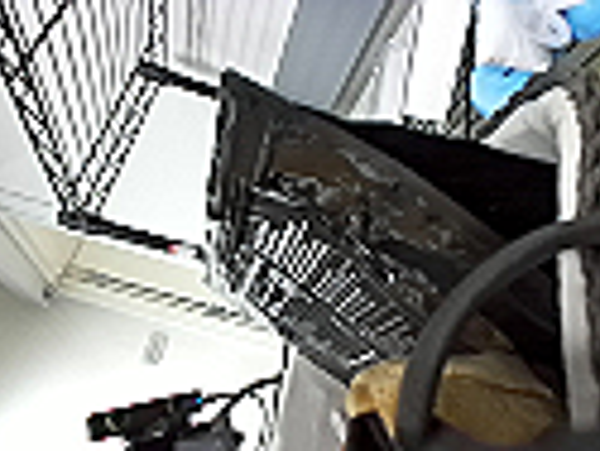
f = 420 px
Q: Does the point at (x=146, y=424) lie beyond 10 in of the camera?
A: Yes
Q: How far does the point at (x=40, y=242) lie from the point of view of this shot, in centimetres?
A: 197.0
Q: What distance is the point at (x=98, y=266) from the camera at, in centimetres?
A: 242.6
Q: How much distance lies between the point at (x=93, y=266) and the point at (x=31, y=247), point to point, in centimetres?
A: 53.5
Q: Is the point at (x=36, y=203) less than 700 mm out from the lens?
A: No
